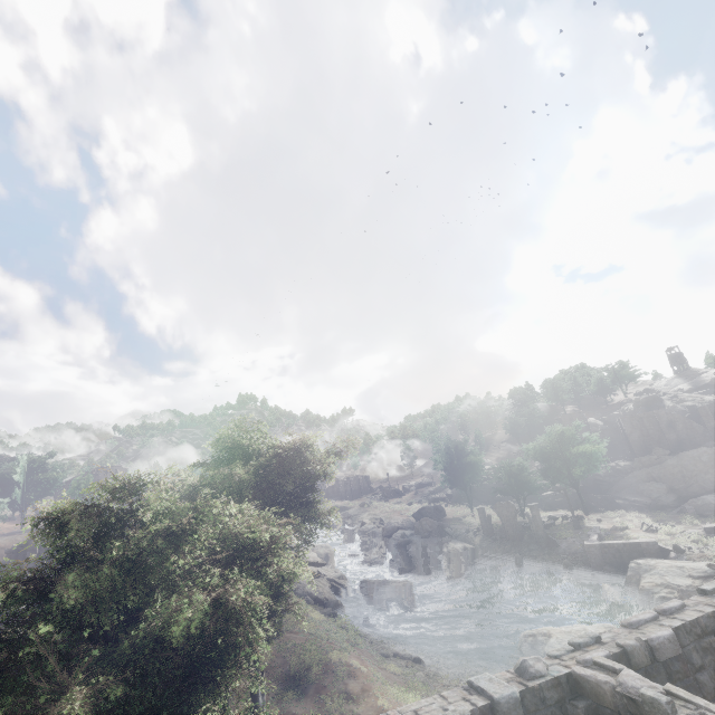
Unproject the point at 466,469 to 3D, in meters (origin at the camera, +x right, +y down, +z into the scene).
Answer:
(20.05, 20.67, 65.81)

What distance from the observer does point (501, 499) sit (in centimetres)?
6619

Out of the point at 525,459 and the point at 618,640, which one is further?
the point at 525,459

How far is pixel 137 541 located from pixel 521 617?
120 feet

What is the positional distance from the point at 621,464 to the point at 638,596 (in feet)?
117

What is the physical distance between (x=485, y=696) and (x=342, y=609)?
33412mm

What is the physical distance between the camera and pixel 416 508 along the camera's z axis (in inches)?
2972

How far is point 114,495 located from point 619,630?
11928 mm

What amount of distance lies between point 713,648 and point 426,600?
38.8 metres

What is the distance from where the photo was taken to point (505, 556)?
140 feet

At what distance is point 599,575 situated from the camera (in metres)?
34.1

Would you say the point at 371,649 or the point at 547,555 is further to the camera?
the point at 547,555

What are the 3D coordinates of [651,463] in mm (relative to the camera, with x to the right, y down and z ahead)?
(45855, 16445, 55688)

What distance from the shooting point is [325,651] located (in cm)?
1805

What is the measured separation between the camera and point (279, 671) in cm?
1688

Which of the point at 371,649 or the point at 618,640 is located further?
the point at 371,649

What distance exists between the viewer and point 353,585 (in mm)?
40000

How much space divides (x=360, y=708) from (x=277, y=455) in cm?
1112

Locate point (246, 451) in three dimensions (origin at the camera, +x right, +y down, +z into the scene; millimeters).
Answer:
(-6369, 5409, 20484)

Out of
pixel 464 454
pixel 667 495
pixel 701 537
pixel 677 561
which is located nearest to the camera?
pixel 677 561

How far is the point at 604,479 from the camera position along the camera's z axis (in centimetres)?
5859

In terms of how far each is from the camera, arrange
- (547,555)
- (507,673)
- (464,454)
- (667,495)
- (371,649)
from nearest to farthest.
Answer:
(507,673)
(371,649)
(547,555)
(667,495)
(464,454)

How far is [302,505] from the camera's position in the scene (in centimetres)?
2095
